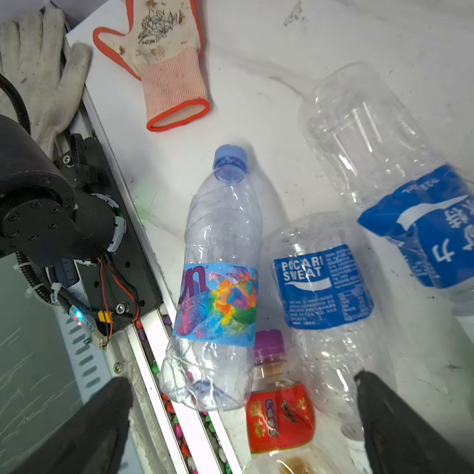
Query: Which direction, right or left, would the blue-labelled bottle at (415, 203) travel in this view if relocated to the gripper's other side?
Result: left
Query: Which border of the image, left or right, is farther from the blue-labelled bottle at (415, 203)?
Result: left
